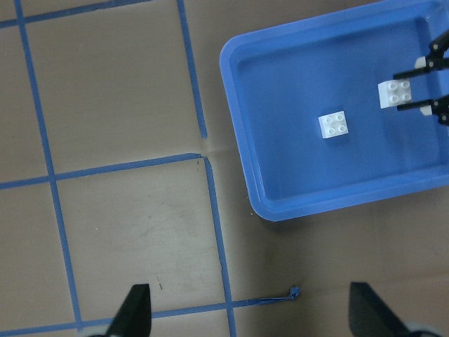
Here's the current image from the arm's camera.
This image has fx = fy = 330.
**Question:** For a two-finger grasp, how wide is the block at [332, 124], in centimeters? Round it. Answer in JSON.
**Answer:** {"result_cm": 4}

